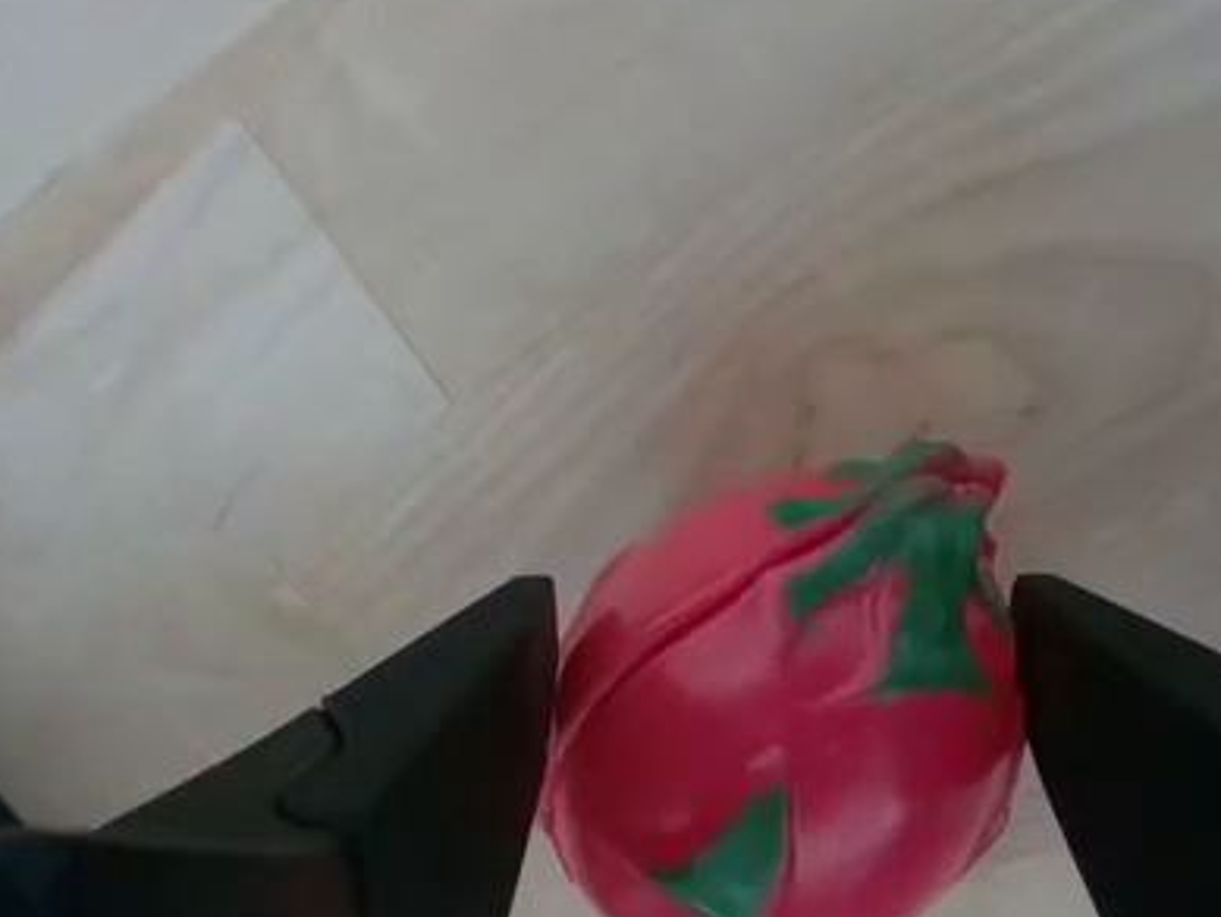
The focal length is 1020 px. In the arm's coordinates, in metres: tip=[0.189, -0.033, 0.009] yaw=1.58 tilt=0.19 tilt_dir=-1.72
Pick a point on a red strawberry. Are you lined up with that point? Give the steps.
Red strawberry: pixel (792, 708)
Where the gripper would land: (793, 628)
Offset right in the picture ≈ 0.002 m
Offset up in the picture ≈ 0.004 m
Picture right, in the arm's axes = (cos(yaw), sin(yaw)) = (cos(1.58), sin(1.58)) = (-0.009, 1.000)
Picture up, in the arm's axes = (-sin(yaw), cos(yaw)) = (-1.000, -0.009)
Move = offset right × picture right + offset up × picture up = 0.002 × (-0.009, 1.000) + 0.004 × (-1.000, -0.009) = (-0.004, 0.002) m
Goal = tip + move = (0.189, -0.033) + (-0.004, 0.002) = (0.185, -0.031) m
Length of the move = √((-0.004)² + 0.002²) = 0.004 m
Lined up (within 0.02 m)? 0.004 < 0.02, so yes
